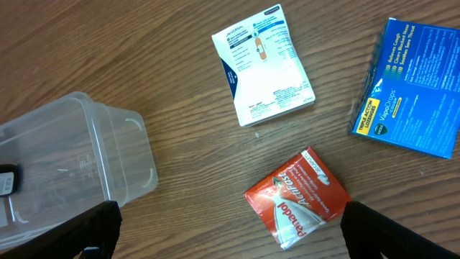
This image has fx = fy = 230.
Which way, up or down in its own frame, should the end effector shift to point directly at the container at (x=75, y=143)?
Down
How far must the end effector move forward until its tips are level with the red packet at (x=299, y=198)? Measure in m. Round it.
0.11 m
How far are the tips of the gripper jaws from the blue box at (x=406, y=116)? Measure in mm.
202 mm
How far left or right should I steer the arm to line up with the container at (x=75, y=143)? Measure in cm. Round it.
24 cm to the left
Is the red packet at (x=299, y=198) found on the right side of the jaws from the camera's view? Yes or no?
Yes
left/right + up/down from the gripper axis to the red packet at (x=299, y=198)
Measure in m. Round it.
0.07 m to the right, 0.09 m down
